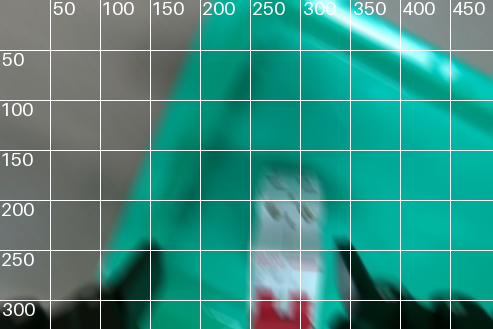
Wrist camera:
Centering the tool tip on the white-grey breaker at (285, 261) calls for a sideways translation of 18 mm to the right.
